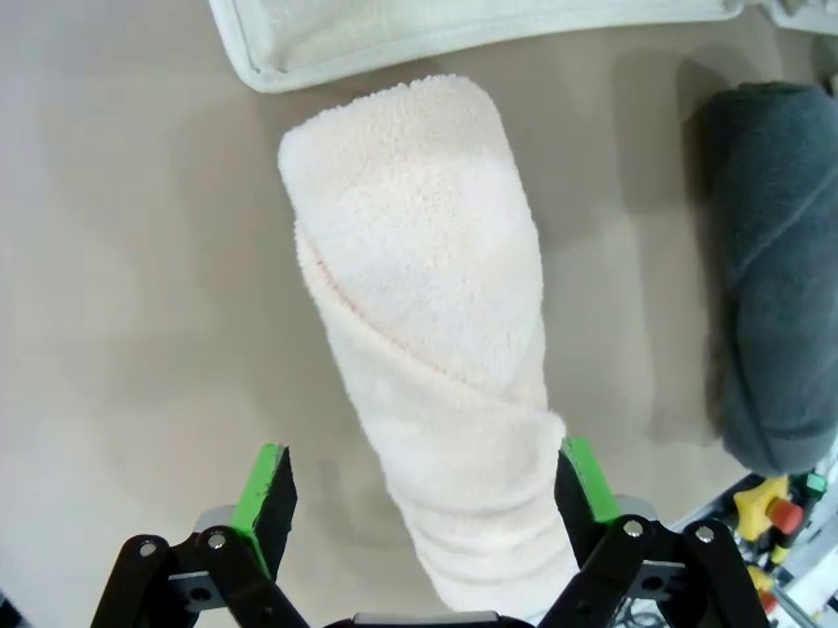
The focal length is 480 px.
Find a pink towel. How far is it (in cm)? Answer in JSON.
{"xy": [419, 329], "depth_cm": 13.9}
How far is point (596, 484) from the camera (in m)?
0.11
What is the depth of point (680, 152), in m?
0.21
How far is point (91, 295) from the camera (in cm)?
17.7
